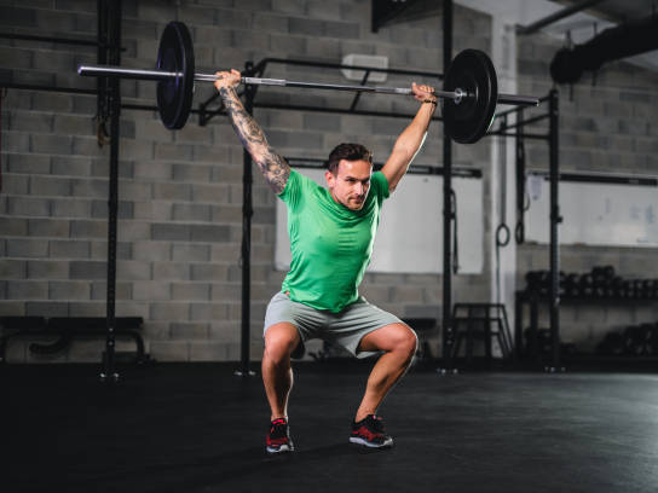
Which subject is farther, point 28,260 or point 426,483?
point 28,260

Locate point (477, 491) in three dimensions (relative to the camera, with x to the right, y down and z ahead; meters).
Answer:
(0.44, 0.72, 2.10)

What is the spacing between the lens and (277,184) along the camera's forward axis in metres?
2.63

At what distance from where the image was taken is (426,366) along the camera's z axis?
6077 millimetres

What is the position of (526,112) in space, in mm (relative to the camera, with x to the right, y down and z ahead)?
(2074, -1401, 7435)

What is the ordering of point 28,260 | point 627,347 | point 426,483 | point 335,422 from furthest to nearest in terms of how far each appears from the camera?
point 627,347 > point 28,260 > point 335,422 > point 426,483

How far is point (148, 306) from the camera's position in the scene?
246 inches

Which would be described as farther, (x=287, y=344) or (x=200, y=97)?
(x=200, y=97)

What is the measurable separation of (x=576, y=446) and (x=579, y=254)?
4.97 m

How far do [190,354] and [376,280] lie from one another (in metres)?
1.85

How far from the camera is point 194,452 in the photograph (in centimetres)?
261

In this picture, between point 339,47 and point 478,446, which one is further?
point 339,47

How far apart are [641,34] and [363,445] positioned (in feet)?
17.8

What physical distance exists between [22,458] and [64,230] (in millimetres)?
3877

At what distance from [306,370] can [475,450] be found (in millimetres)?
3052

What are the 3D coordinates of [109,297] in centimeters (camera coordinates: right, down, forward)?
(-146, 34, 478)

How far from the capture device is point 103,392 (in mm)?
4222

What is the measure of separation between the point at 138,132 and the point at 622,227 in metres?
5.04

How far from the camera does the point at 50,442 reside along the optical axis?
2.77 m

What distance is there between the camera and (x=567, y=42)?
751 centimetres

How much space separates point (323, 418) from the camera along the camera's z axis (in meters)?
3.38

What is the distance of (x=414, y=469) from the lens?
2361 millimetres

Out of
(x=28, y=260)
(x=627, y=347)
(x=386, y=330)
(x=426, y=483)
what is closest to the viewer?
(x=426, y=483)
